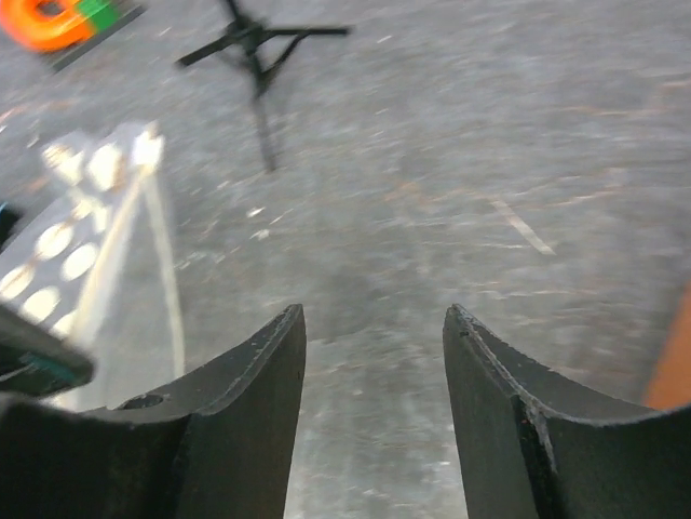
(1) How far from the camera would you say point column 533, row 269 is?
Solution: Estimated at 36.2 cm.
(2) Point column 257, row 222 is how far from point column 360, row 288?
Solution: It's about 11.4 cm.
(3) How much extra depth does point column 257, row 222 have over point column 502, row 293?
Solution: It's 6.2 cm farther away.
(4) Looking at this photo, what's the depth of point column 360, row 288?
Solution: Point column 360, row 288 sits about 38.0 cm away.
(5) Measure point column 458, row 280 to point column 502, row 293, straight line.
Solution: About 3.6 cm.
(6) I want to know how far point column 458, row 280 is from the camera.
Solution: Estimated at 36.9 cm.
